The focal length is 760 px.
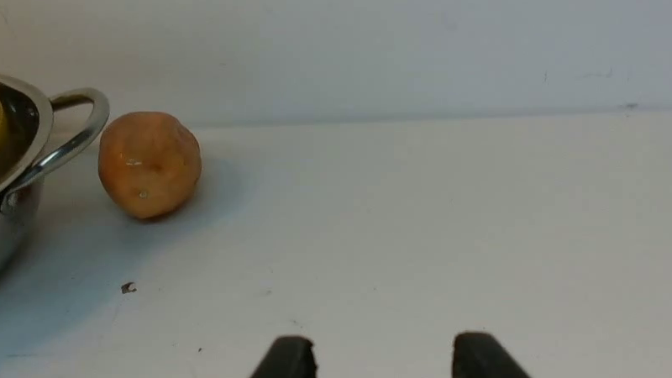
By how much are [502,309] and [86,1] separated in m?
0.38

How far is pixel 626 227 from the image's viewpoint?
1.432 feet

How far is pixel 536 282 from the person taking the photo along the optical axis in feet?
1.31

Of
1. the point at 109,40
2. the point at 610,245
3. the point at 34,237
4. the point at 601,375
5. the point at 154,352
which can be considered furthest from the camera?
the point at 109,40

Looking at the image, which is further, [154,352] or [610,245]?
[610,245]

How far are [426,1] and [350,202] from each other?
16.0 centimetres

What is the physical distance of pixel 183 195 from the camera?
1.587ft

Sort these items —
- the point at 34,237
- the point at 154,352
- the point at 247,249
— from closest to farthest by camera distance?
the point at 154,352
the point at 247,249
the point at 34,237

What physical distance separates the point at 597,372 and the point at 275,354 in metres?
0.27

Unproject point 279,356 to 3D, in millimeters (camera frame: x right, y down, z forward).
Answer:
(-8, 23, 107)

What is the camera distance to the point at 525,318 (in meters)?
0.38

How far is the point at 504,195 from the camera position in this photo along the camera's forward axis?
0.48 metres

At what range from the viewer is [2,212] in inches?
16.13

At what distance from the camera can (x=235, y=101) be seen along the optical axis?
0.60 m

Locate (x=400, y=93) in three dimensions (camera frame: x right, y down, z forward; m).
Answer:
(0.049, -0.073, 0.581)

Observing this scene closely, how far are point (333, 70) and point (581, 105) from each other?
0.621 feet

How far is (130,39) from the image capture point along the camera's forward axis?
580mm

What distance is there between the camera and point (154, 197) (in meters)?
0.47

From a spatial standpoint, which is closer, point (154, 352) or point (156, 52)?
point (154, 352)

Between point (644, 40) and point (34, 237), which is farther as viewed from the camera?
point (644, 40)

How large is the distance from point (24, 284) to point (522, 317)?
0.921 feet

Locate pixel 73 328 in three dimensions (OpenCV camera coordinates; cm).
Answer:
(-13.8, 7.4, 40.6)

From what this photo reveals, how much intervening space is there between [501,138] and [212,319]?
0.26 m
